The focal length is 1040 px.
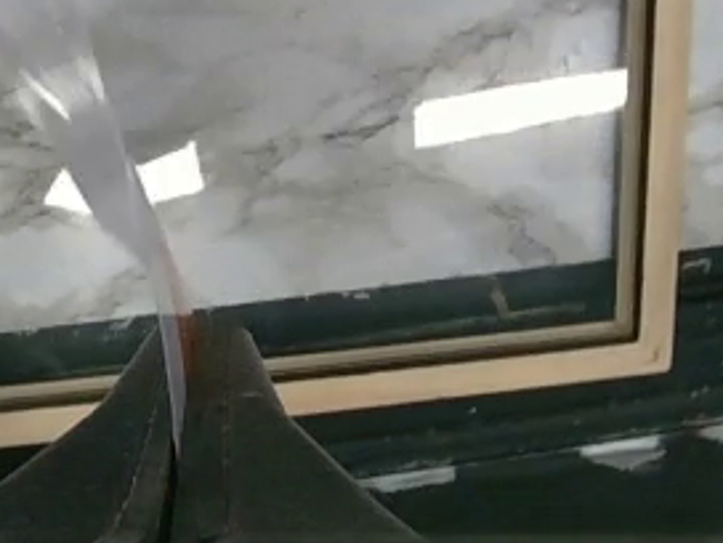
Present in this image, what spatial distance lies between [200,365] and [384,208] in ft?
1.02

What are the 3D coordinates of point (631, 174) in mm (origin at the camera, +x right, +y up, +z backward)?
(109, 40, -438)

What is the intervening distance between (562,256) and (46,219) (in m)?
0.21

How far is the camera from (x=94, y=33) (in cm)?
38.1

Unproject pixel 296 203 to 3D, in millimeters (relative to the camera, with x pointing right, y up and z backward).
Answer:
(-27, 28, -420)

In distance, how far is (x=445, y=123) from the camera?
0.42m

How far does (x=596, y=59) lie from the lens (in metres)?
0.42

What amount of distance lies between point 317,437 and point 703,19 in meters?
0.23

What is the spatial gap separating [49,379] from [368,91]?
176 mm

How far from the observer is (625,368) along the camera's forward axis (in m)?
0.45

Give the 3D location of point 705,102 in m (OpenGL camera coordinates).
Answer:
(0.140, 0.070, -0.440)

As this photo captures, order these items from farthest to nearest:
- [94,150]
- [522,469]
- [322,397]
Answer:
[522,469], [322,397], [94,150]

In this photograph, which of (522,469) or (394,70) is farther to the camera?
(522,469)

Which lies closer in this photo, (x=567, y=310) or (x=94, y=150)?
(x=94, y=150)

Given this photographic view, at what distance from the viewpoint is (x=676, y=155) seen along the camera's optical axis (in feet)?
1.39

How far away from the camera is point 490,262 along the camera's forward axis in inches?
17.56

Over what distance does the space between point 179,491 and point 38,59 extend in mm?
327

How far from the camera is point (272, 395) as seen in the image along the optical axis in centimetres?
11.2

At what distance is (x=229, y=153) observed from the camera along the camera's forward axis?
0.41 metres

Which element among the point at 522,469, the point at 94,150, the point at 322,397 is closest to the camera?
the point at 94,150

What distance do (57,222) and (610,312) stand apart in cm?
23.5

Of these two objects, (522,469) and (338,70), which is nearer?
(338,70)

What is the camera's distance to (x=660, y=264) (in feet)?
1.44
